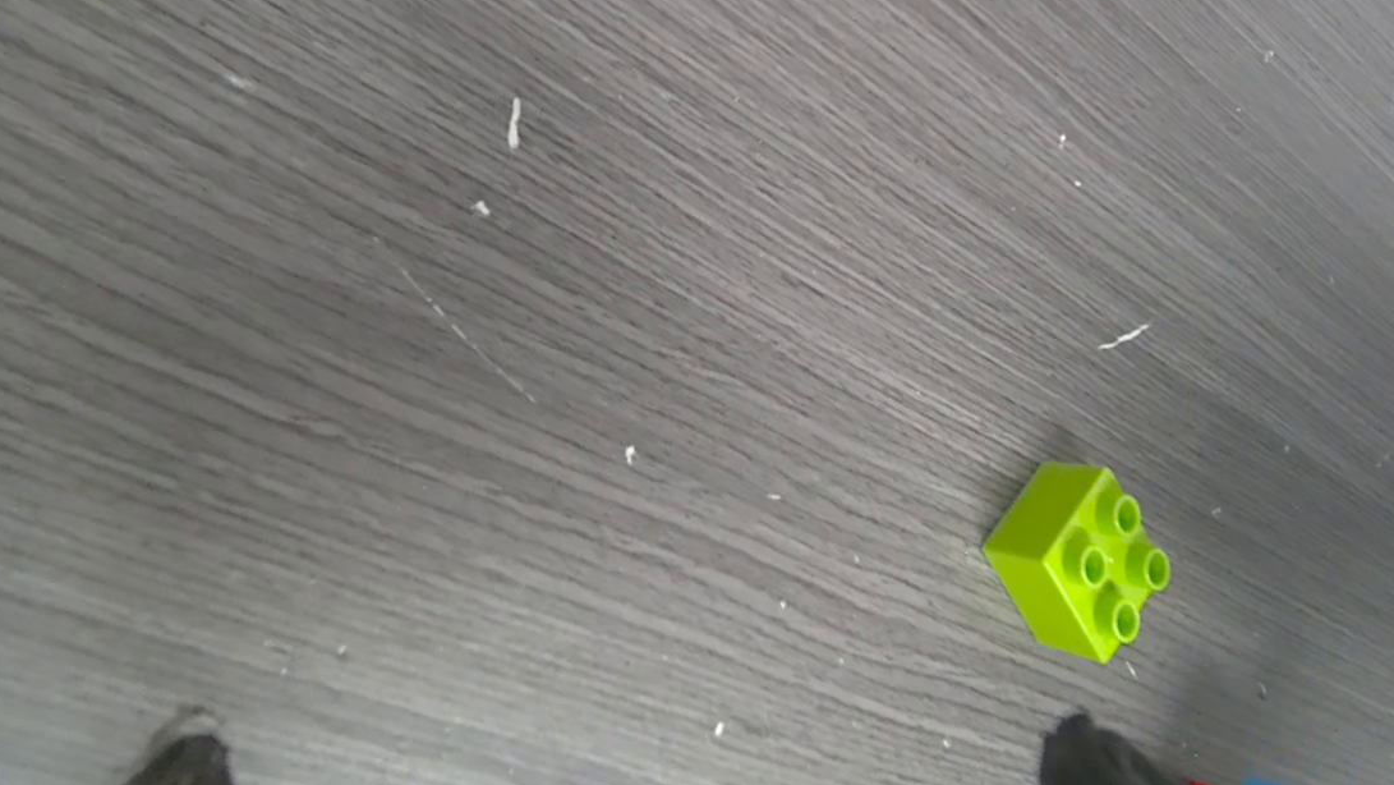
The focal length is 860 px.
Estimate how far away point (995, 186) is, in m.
0.228
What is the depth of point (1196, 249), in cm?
26.2
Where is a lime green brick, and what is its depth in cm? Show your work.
Location: (1080, 565)
Endpoints: (1020, 611), (1139, 507)
Apparent span = √((1139 − 1020)² + (611 − 507)²) = 158 px
Real span ≈ 3.7 cm
Depth = focal length × real span ÷ apparent span = 860 × 3.7 ÷ 158 = 20.1 cm
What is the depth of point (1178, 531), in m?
0.246
